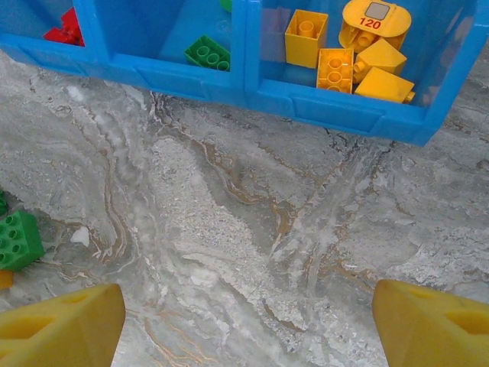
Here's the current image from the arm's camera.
[INFO] axial distance tip to the green lego seen at column 21, row 245: 0.16 m
[INFO] nearest to gripper (the blue bin seen at column 136, row 38 | the yellow-orange lego seen at column 306, row 30): The yellow-orange lego
[INFO] fingertip plane to the orange lego seen at column 335, row 66: 0.23 m
[INFO] the orange lego seen at column 335, row 66 above/below tool axis (wrist cam): 0.05 m up
[INFO] fingertip-to-orange lego seen at column 335, row 66 lateral offset: 0.08 m right
[INFO] lateral correction for the green lego seen at column 21, row 245: Left
